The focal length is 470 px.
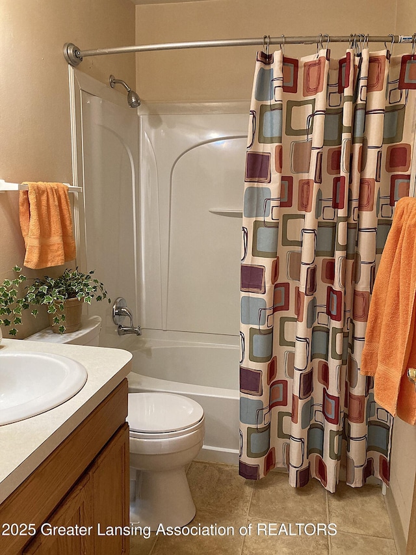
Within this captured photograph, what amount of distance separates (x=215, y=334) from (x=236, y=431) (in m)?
0.85

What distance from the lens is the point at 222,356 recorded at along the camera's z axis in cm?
310

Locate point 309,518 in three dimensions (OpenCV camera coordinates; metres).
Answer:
(0.44, 1.04, 2.04)

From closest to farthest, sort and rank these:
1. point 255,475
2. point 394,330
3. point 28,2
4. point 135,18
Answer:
point 394,330 → point 28,2 → point 255,475 → point 135,18

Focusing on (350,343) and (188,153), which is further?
(188,153)

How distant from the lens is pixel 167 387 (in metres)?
2.44

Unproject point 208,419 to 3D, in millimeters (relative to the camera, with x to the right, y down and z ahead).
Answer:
(5, 720, 2404)

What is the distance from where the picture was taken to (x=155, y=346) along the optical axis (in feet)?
10.2

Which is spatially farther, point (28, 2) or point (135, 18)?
point (135, 18)

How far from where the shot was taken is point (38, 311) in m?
2.04

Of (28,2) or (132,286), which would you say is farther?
(132,286)

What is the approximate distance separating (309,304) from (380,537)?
0.99 m

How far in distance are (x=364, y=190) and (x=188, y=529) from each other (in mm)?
1592

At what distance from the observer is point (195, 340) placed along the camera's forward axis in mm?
3164

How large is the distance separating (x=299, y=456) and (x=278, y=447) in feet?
0.47

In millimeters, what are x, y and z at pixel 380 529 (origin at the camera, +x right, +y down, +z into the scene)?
(724, 1056, 1985)

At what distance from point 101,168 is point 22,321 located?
102cm

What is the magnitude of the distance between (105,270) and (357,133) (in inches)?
59.9

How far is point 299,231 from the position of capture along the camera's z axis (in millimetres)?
2107

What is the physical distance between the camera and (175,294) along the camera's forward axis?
10.4ft

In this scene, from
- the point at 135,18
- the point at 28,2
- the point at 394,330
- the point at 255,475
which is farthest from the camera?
the point at 135,18

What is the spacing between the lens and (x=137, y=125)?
3020 mm

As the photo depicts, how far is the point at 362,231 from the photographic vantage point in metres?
2.00
